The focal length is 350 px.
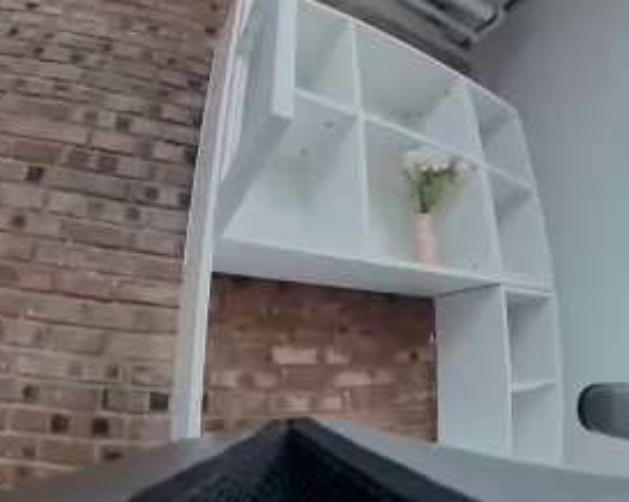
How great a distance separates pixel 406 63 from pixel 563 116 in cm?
82.7

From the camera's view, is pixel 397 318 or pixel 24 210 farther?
pixel 397 318

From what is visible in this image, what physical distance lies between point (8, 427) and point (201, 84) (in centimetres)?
98.0

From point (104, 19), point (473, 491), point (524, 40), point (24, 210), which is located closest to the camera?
point (473, 491)

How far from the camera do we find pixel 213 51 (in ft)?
3.13

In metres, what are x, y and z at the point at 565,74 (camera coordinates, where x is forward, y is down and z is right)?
(1.238, -0.738, 1.079)

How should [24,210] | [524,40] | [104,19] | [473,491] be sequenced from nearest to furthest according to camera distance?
1. [473,491]
2. [24,210]
3. [104,19]
4. [524,40]

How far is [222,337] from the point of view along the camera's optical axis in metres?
0.77

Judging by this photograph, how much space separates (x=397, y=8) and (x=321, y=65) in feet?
2.98

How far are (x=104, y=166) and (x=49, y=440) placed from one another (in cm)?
62.5

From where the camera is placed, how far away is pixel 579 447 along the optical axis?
102.8 centimetres

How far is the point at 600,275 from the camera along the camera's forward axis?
3.579 ft

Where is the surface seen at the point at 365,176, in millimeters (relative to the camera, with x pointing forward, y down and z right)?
(678, -147, 101)

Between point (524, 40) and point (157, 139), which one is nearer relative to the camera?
point (157, 139)

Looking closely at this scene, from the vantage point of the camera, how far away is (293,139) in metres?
0.81

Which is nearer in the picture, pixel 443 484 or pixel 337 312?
pixel 443 484

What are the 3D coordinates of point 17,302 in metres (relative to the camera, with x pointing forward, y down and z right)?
(0.576, 0.111, -0.615)

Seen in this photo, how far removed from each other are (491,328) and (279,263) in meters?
0.55

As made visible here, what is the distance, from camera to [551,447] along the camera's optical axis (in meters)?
0.82

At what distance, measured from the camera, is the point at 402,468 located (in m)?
0.08

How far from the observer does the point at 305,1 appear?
75.4cm

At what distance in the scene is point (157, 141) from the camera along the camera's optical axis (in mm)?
808

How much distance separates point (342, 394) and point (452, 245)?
502 mm
